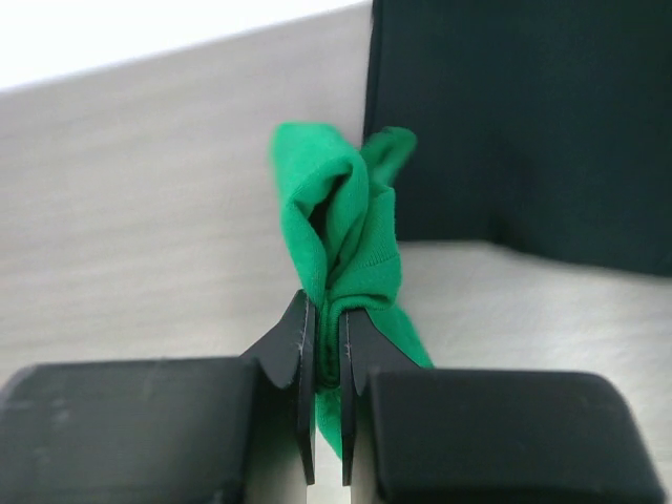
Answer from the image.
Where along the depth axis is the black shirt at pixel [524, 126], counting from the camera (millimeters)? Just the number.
304

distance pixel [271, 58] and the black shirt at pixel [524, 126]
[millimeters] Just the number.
228

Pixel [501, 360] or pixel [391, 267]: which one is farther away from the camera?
pixel [501, 360]

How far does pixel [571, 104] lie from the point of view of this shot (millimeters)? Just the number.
299

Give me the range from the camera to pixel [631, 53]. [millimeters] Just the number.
293

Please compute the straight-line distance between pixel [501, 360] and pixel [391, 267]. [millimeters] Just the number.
241

